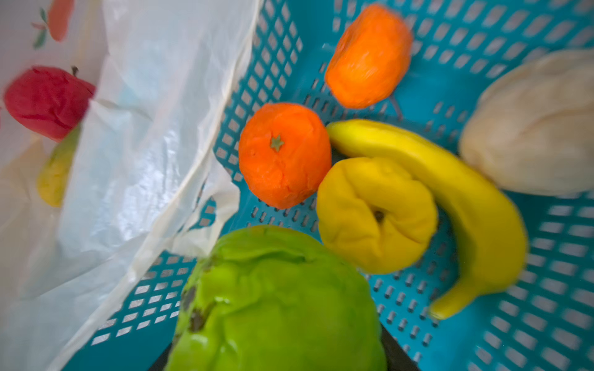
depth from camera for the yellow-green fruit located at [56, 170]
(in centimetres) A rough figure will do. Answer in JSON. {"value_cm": 20}
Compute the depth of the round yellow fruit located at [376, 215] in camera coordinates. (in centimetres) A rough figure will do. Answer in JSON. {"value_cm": 12}
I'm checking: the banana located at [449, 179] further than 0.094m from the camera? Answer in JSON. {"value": true}
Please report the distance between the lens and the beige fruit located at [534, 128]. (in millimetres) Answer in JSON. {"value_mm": 101}
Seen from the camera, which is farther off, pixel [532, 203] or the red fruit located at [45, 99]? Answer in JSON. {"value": "red fruit located at [45, 99]"}
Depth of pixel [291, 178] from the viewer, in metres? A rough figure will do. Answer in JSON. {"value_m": 0.14}
